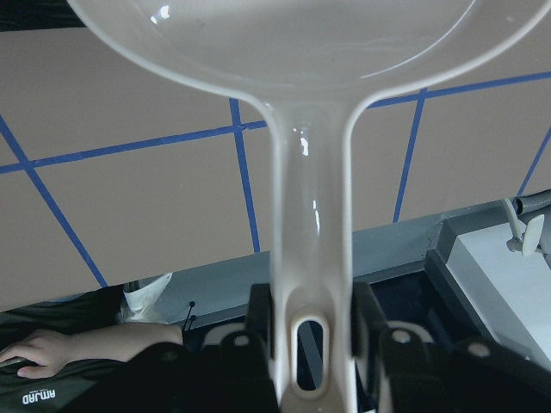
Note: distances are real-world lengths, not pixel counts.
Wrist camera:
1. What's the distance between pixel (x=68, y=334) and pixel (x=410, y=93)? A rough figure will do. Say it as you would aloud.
Ninety centimetres
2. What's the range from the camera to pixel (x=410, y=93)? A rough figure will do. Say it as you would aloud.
Fifty-one centimetres
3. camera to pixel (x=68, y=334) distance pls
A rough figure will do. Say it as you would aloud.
Ninety-three centimetres
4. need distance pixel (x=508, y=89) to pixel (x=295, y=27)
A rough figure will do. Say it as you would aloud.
Forty-six centimetres
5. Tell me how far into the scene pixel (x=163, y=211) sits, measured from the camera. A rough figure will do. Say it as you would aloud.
Fifty-four centimetres
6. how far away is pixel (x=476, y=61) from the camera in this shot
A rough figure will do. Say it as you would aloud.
Fifteen centimetres
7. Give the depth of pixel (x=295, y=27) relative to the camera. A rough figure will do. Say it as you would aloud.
Twenty centimetres
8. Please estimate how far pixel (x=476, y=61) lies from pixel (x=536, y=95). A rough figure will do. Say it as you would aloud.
Fifty-one centimetres
